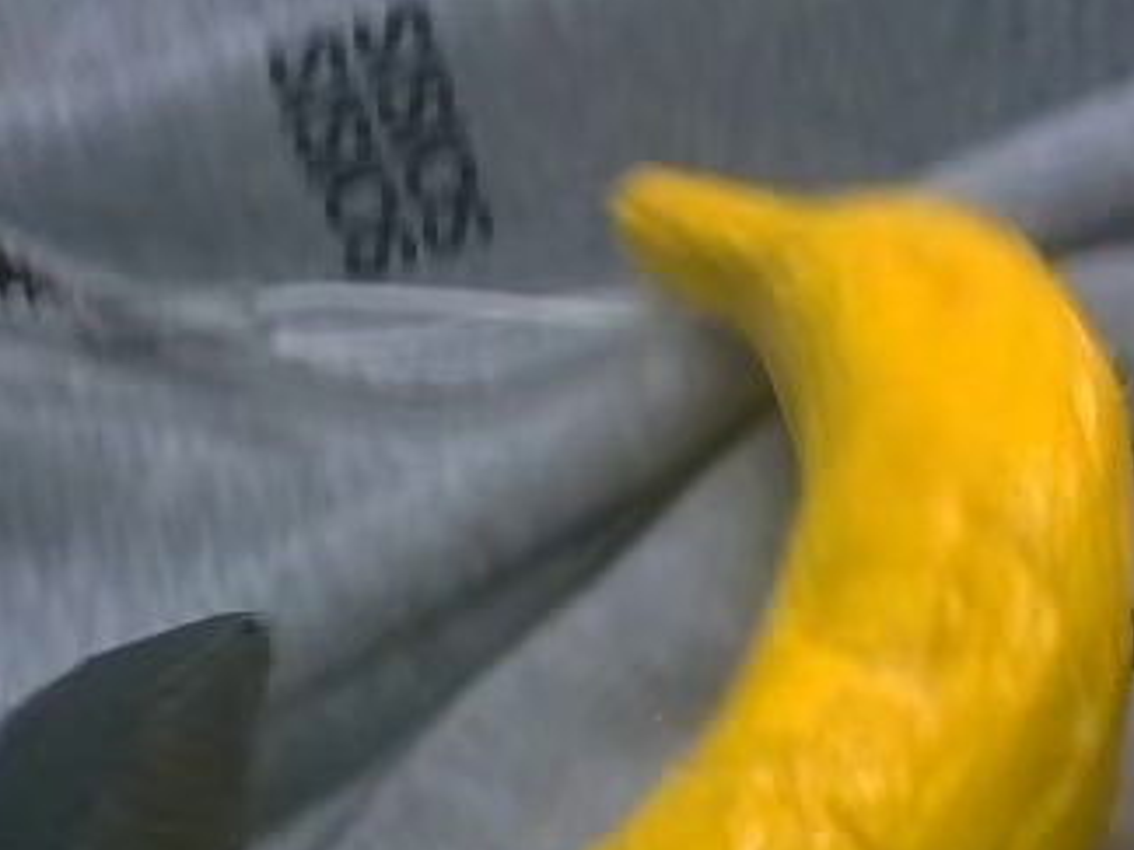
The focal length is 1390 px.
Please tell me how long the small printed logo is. 3.1 cm
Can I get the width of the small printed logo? 2.1 cm
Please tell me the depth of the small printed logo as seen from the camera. 17.0 cm
